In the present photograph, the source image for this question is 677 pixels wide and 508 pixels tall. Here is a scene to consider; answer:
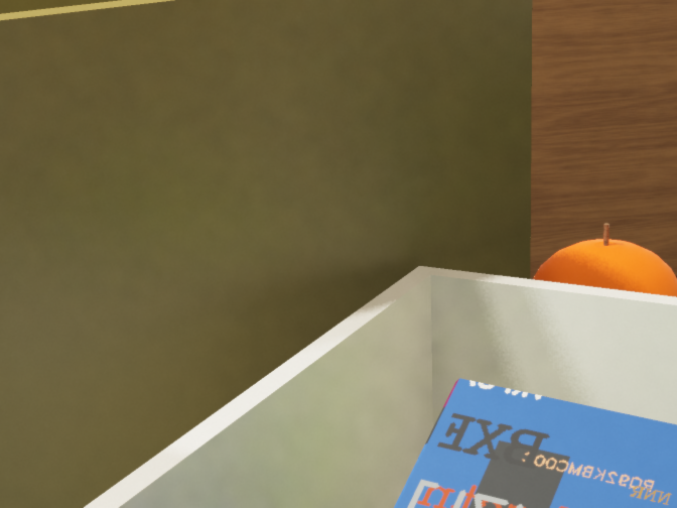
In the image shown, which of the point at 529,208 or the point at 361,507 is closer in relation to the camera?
the point at 361,507

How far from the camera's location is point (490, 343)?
0.502m

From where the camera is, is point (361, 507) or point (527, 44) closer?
point (361, 507)

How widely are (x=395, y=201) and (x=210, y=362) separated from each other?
0.085 meters

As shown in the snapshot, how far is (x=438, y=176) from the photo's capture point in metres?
0.515

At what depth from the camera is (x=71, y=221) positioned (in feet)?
1.443

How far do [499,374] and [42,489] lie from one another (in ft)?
0.511

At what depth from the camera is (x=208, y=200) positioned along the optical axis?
1.524ft

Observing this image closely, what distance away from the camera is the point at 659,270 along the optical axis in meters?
0.681

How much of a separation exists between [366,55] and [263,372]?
0.359ft

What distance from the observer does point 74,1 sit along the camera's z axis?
69.0cm

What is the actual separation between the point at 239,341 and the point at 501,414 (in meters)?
0.176

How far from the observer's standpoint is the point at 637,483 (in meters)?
0.302

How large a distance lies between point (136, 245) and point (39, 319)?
3.7cm

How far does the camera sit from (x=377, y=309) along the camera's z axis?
473 mm

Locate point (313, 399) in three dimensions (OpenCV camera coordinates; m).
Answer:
(-0.007, 0.043, 0.435)

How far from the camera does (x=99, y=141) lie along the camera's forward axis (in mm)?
439

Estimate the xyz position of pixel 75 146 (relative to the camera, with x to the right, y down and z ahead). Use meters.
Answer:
(-0.077, -0.031, 0.435)

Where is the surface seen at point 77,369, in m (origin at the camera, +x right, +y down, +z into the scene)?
(-0.079, 0.035, 0.453)

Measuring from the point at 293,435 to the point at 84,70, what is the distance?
121 mm
